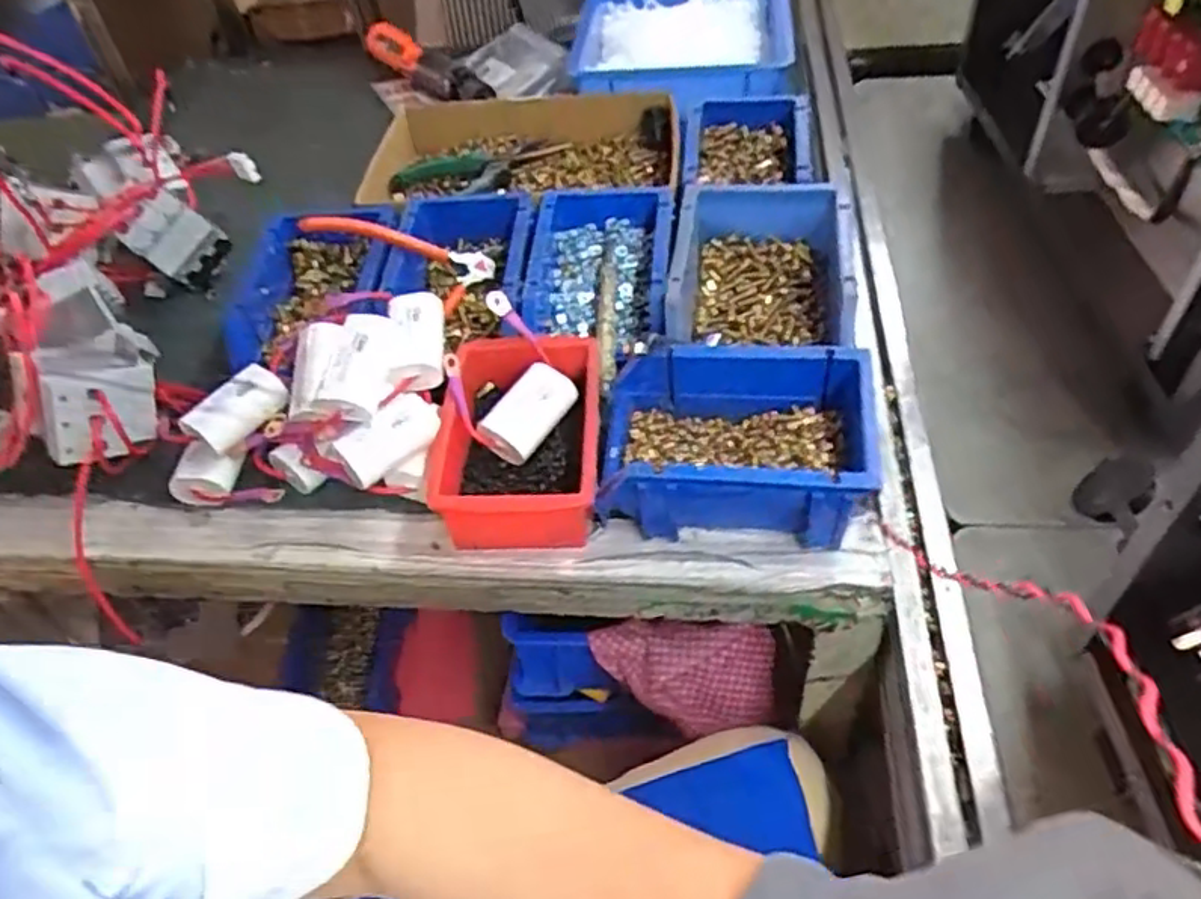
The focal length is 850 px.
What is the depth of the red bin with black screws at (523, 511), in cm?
55.3
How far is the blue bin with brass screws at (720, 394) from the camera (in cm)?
51.4
